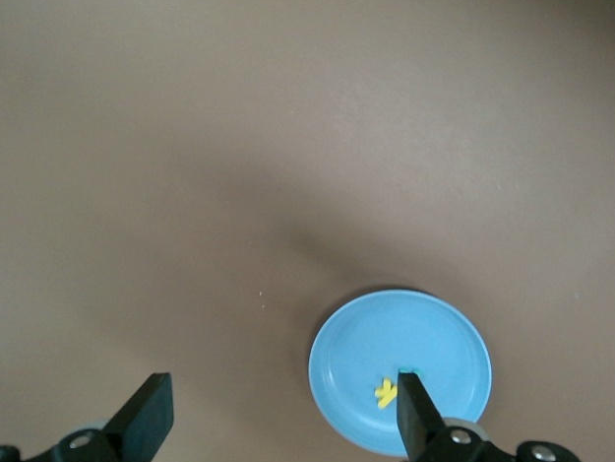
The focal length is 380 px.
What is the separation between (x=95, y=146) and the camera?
0.460 m

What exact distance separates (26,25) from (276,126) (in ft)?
1.059

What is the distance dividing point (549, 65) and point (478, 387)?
33.7cm

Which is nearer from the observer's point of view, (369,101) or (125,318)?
(369,101)

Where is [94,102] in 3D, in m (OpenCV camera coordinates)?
(-0.251, -0.151, 0.451)

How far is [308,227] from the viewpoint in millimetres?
431

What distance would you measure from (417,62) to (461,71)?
45 millimetres

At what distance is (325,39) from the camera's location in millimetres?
397

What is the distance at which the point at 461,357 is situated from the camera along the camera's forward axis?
0.418 m

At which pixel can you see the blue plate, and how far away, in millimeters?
[425, 336], 423 millimeters

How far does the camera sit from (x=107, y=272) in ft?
1.587

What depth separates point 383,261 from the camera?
0.423 meters

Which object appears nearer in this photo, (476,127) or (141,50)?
(476,127)

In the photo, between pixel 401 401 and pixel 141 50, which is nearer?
pixel 401 401

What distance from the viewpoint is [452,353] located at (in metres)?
0.421

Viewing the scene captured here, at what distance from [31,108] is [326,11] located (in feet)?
1.218

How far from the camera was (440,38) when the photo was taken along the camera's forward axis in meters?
0.379

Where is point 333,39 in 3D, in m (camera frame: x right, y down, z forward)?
(0.027, -0.198, 0.396)
